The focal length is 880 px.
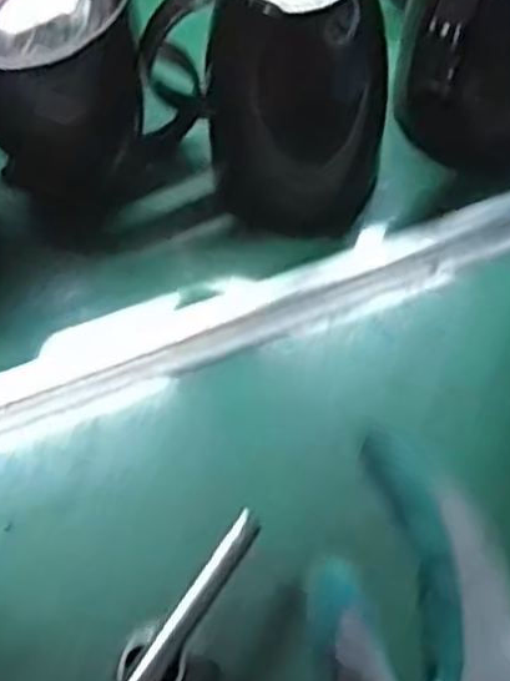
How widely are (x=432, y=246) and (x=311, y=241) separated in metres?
0.091

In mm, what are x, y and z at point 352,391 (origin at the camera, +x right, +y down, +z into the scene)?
(68, 36, 621)

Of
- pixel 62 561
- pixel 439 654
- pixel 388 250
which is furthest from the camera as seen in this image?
pixel 388 250

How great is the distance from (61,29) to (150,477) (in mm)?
298

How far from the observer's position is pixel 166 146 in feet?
2.249

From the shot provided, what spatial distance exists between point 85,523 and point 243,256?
0.236m

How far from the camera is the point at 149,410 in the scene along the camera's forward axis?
2.039 ft

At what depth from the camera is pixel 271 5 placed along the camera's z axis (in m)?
0.534

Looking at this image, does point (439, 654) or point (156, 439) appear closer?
point (439, 654)

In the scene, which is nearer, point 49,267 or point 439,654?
point 439,654

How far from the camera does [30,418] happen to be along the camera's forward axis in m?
0.616

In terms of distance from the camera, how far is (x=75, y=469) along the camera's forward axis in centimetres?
60.4

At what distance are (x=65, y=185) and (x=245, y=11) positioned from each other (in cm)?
20.5

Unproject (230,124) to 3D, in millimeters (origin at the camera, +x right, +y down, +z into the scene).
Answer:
(-18, -153, 632)

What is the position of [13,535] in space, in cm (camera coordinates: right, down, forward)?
(-16.2, 13.1, 58.2)

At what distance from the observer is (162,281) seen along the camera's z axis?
0.693 m

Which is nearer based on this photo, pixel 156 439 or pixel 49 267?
pixel 156 439

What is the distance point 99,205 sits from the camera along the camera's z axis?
27.00 inches

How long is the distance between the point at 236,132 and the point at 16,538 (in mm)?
319

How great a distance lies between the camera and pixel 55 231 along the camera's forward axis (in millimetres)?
684

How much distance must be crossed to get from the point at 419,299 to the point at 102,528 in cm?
27.7

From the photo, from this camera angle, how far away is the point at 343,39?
1.831ft

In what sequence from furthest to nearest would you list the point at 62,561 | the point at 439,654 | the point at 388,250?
the point at 388,250
the point at 62,561
the point at 439,654
